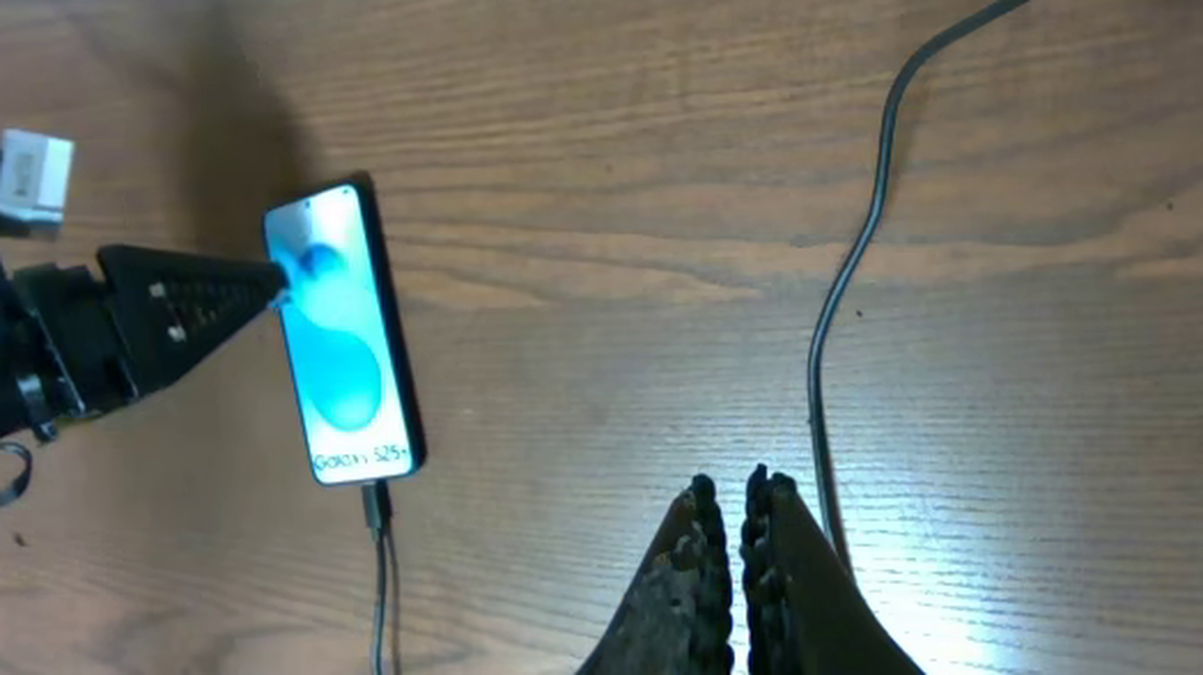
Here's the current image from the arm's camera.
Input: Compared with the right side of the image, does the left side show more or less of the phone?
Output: more
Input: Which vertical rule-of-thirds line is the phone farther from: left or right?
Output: right
